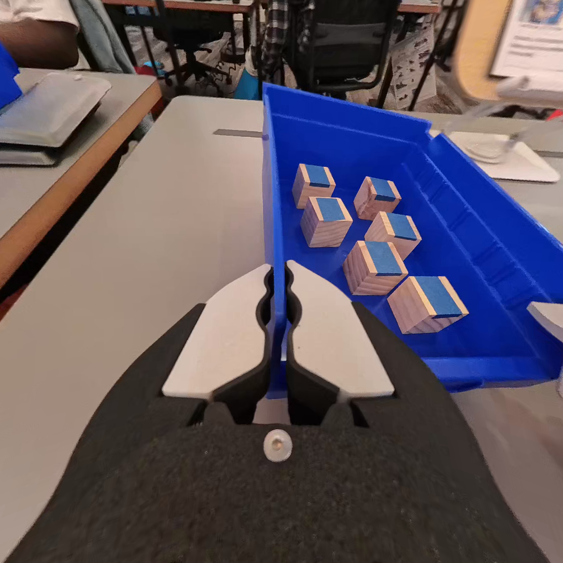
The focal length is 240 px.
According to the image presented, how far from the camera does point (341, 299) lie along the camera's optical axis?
0.317 feet

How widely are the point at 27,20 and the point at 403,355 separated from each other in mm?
1081

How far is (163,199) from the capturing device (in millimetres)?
335

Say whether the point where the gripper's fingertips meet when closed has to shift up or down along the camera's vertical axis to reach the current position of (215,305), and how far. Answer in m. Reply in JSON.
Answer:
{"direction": "down", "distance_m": 0.019}

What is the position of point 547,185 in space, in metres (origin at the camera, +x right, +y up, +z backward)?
(0.455, 0.164, -0.403)

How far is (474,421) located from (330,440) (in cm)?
22.1

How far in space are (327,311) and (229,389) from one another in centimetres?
4.5

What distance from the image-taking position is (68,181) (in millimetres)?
318

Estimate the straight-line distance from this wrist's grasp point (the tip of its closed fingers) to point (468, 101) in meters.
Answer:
3.72

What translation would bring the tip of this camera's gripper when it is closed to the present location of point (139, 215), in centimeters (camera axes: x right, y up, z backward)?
(-18.8, 7.8, -17.1)

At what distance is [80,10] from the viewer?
0.70 meters

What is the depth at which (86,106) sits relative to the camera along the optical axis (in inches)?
14.42

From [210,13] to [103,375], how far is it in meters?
2.45

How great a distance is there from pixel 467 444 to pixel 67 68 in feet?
3.71

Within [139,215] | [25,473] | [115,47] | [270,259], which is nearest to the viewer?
[270,259]

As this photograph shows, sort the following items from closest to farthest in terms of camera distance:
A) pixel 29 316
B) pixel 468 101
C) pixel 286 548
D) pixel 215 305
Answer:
pixel 286 548 → pixel 215 305 → pixel 29 316 → pixel 468 101

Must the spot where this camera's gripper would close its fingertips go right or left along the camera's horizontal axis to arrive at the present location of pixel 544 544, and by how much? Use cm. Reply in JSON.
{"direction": "right", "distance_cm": 17.3}

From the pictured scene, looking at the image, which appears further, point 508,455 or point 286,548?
point 508,455

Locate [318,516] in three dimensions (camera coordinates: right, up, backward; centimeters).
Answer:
(0.6, -4.0, -4.0)

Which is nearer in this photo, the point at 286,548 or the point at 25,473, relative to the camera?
the point at 286,548

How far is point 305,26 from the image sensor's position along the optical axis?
1.33m

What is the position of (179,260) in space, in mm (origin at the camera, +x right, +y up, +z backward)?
(-119, 24, -274)

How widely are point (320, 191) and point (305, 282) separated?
20.2 cm

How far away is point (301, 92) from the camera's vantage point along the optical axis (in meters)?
0.26

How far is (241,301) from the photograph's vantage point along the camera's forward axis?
0.10 m

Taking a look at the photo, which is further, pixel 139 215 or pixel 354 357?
pixel 139 215

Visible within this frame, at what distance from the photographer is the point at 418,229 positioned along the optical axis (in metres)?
0.28
